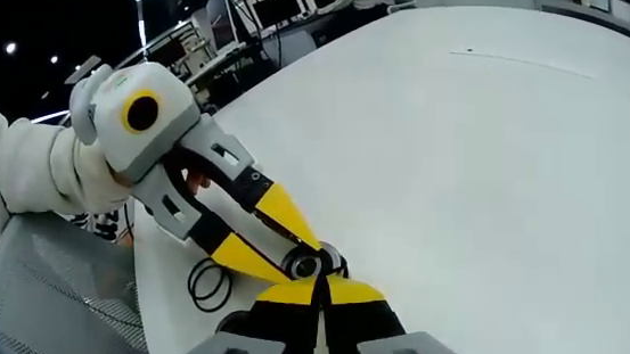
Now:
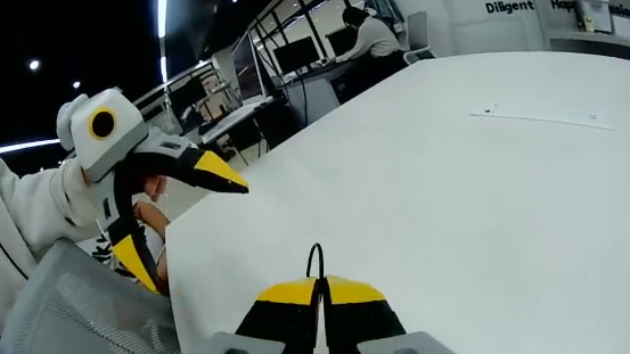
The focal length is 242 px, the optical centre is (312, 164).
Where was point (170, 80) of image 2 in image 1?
[149, 43]
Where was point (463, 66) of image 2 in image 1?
[448, 15]
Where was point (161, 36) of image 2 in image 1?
[138, 0]
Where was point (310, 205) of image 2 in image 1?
[277, 142]
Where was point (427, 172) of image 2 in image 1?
[405, 104]
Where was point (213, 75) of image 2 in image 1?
[193, 35]
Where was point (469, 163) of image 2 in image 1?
[453, 96]
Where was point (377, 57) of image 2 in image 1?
[360, 9]
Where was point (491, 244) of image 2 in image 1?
[481, 179]
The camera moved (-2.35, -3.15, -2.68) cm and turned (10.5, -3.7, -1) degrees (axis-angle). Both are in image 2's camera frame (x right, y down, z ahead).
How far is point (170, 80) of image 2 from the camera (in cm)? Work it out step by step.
Match in image 1: (149, 43)
Lens distortion: too large to triangulate
Estimated depth: about 470.9 cm
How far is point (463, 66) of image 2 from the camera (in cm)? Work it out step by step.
Match in image 1: (448, 15)
Lens distortion: too large to triangulate
Estimated depth: about 65.0 cm
